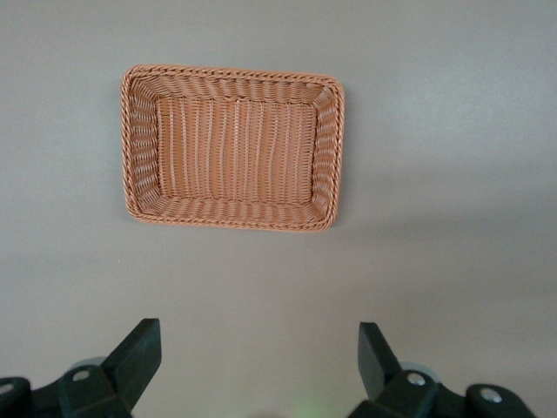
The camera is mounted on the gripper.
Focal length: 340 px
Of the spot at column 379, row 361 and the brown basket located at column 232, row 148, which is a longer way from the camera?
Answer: The brown basket located at column 232, row 148.
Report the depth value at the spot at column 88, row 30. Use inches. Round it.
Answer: 22 in.
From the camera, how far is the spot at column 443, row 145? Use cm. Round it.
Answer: 59 cm.
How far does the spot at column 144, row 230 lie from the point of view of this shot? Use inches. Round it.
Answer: 24 in.
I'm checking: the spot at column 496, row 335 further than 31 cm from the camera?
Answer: Yes.
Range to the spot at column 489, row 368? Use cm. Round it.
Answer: 67 cm.
